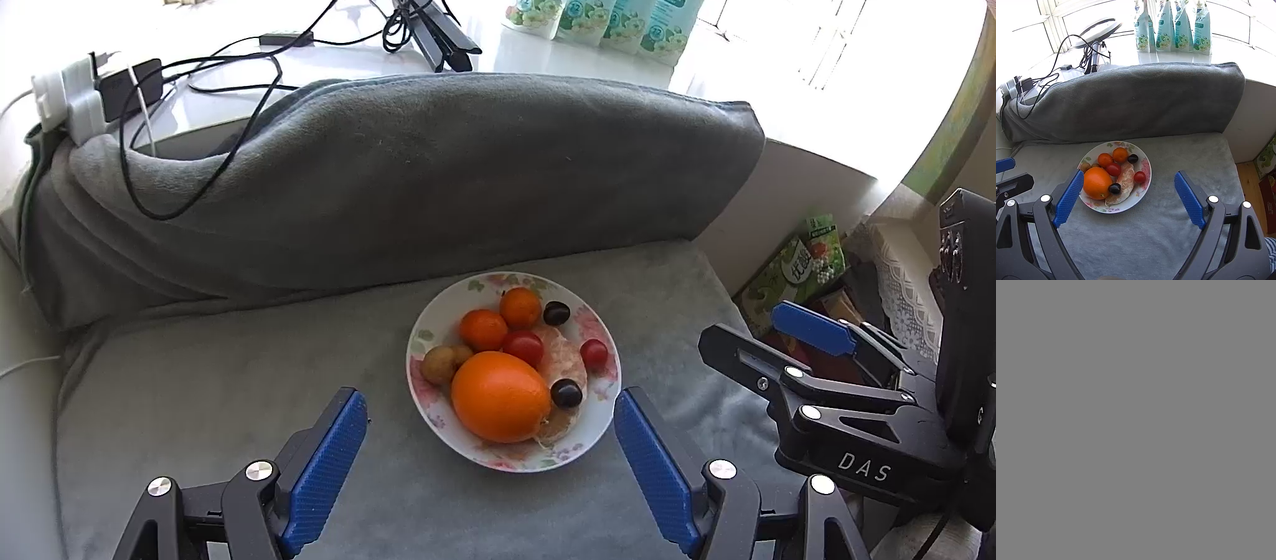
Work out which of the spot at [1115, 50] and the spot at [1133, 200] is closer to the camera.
The spot at [1133, 200]
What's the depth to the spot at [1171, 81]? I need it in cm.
23.7 centimetres
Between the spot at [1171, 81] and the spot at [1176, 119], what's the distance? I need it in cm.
10.5 centimetres
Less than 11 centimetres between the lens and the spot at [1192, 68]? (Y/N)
N
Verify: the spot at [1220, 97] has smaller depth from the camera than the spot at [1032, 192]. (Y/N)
Y
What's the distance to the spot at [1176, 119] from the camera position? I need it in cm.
31.5 centimetres
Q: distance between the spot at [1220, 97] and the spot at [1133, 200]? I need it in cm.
29.1 centimetres
